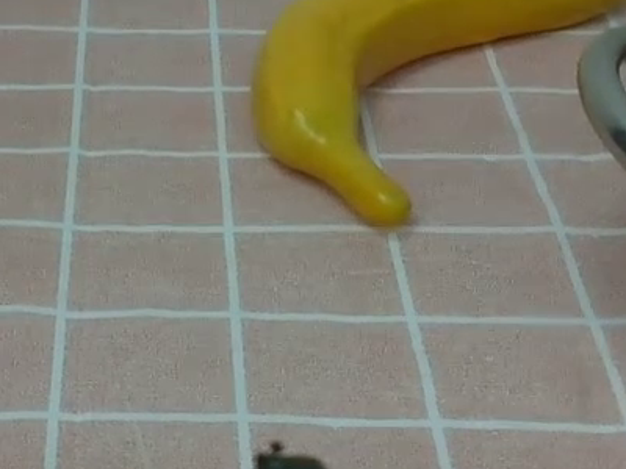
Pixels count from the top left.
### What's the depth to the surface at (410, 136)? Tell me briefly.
Approximately 44.3 centimeters.

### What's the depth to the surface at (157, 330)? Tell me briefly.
Approximately 36.1 centimeters.

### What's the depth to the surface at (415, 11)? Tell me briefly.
Approximately 46.8 centimeters.

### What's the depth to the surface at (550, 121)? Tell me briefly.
Approximately 45.6 centimeters.

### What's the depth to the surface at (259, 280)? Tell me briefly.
Approximately 38.1 centimeters.

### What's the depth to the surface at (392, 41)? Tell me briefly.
Approximately 46.3 centimeters.

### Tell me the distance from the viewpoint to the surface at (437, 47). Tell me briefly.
It's 48.0 centimeters away.

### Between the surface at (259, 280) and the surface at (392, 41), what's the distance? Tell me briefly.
Just about 11.8 centimeters.

